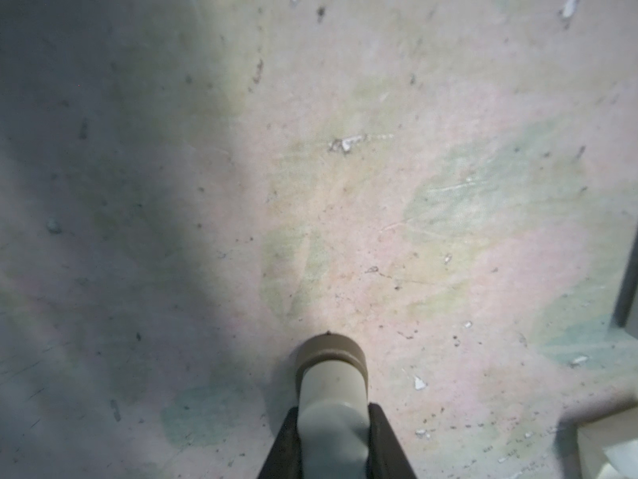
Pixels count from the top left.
| camera depth of the tan cap seen at <331, 373> | 8.1 cm |
| pixel <426, 240> / the tan cap seen at <331, 373> distance | 4.7 cm |
| Distance (pixel <103, 316>, pixel <455, 162>) | 11.0 cm |
| pixel <345, 464> depth (from camera) | 7.3 cm |
| camera range to pixel <331, 169> | 6.8 cm |
| camera-to-pixel <552, 264> distance | 7.5 cm |
| pixel <455, 162> distance from viewpoint | 6.6 cm |
